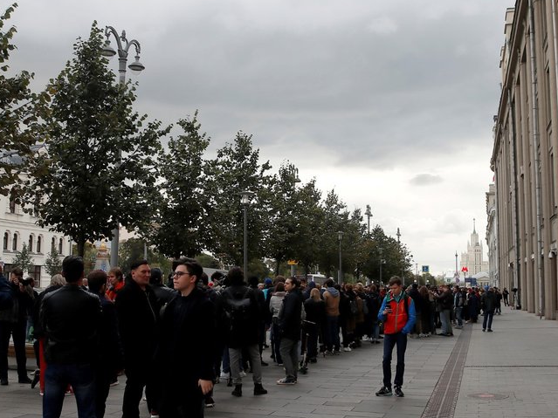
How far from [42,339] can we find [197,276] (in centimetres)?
372

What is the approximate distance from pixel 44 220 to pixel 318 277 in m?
38.1

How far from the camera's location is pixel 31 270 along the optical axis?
76819 millimetres

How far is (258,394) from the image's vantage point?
1000cm

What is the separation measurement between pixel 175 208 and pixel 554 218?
1699 centimetres

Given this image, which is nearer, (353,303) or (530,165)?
(353,303)

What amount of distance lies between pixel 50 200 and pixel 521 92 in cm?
3338

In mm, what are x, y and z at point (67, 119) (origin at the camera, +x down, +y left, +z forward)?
(-2039, 4818, 16093)

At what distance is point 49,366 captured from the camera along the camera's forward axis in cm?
577

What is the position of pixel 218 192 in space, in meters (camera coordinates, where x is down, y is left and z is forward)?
(-0.68, 2.45, 28.27)

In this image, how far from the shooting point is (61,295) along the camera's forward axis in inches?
228

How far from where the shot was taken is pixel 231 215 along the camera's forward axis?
32039 millimetres

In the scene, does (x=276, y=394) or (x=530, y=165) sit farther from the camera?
(x=530, y=165)

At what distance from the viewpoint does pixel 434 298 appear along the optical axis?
24.7 meters

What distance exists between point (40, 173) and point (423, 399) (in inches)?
290

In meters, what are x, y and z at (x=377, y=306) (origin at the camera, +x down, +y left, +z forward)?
(3.01, -3.04, 20.80)

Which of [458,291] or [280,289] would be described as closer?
[280,289]

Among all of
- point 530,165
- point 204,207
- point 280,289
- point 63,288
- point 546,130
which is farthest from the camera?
point 530,165

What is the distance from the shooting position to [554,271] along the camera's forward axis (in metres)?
31.2

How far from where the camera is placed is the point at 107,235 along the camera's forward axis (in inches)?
639

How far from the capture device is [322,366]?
13797mm

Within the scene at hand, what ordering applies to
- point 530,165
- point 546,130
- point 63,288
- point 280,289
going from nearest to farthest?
point 63,288 < point 280,289 < point 546,130 < point 530,165

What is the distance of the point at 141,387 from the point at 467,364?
8.42 meters
